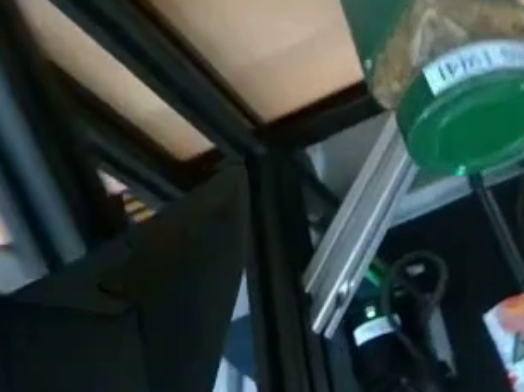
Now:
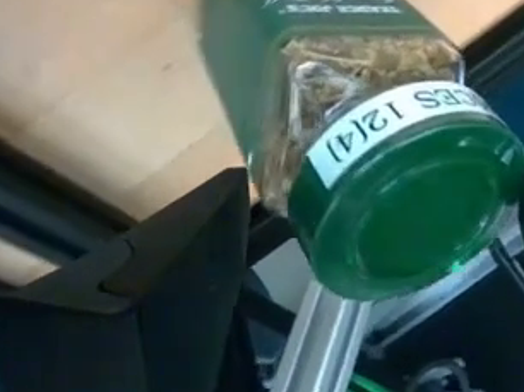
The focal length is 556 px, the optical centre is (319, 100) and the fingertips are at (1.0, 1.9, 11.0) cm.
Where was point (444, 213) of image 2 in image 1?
[495, 128]
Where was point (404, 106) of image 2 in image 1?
[493, 55]
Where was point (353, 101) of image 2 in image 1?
[458, 42]
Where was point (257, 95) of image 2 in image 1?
[388, 22]
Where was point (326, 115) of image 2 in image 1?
[438, 47]
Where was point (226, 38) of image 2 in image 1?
out of view
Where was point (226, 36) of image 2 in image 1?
out of view
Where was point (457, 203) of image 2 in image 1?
[506, 124]
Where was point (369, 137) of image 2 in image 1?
[467, 70]
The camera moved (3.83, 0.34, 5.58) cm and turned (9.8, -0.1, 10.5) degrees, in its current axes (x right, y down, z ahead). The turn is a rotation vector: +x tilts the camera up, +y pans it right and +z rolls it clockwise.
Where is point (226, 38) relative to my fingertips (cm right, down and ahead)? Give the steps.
In image 1: out of view, so can't triangulate
Depth by eye ~ 14.5 cm
Right of the camera = (x - centre x) * depth / focal length = (226 - 319) * 14.5 / 556 = -2.4 cm
Down from the camera = (y - centre y) * depth / focal length = (38 - 100) * 14.5 / 556 = -1.6 cm
From the fingertips = (right, down, depth) - fingertips = (-2.4, -1.6, 14.5) - (1.0, 1.9, 11.0) = (-3.4, -3.5, 3.5) cm
Between the fingers? no
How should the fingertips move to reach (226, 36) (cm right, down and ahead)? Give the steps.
In image 1: out of view, so can't triangulate
Depth by eye ~ 14.5 cm
Right of the camera = (x - centre x) * depth / focal length = (226 - 319) * 14.5 / 556 = -2.4 cm
Down from the camera = (y - centre y) * depth / focal length = (36 - 100) * 14.5 / 556 = -1.7 cm
From the fingertips = (right, down, depth) - fingertips = (-2.4, -1.7, 14.5) - (1.0, 1.9, 11.0) = (-3.4, -3.6, 3.5) cm
Between the fingers? no
